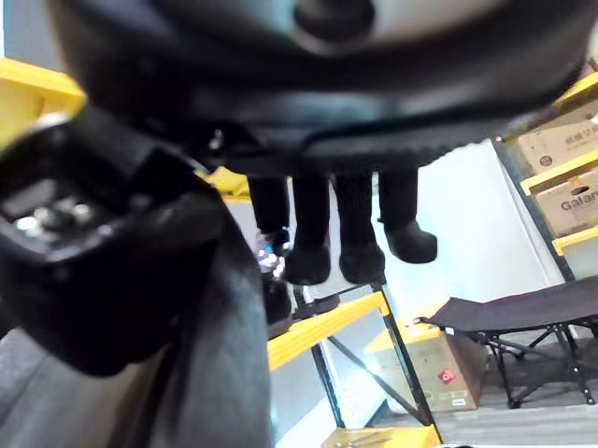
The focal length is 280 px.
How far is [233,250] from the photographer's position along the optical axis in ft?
0.231

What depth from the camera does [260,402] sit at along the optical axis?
0.072 meters

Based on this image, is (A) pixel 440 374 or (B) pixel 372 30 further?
(A) pixel 440 374

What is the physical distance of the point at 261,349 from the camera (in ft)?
0.237

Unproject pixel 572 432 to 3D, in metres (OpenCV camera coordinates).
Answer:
(0.969, 0.733, 0.989)

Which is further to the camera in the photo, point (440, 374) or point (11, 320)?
point (440, 374)

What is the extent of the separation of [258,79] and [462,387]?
1.837m

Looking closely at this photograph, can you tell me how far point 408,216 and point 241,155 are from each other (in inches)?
2.88

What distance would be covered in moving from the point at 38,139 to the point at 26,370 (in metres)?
0.044

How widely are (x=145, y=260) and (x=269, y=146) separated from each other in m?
0.034

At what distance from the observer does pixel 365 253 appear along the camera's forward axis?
0.370 feet

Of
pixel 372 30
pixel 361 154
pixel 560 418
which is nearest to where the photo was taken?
pixel 372 30

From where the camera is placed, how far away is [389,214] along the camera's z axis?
0.111 m

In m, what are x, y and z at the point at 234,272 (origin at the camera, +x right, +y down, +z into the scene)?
(-0.017, 0.010, 0.069)

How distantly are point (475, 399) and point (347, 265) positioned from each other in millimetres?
1792

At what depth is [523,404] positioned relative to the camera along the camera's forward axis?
127.1 centimetres

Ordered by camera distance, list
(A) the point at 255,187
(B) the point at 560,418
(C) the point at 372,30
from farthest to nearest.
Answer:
1. (B) the point at 560,418
2. (A) the point at 255,187
3. (C) the point at 372,30

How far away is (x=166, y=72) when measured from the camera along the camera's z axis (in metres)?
0.047

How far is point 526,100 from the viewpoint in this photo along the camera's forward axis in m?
0.057

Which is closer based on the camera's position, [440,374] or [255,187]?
[255,187]

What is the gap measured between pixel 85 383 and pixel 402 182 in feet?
0.333

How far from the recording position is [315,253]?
10.9 centimetres

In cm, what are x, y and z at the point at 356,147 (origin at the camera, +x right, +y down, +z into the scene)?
(1.1, -1.9, 6.2)
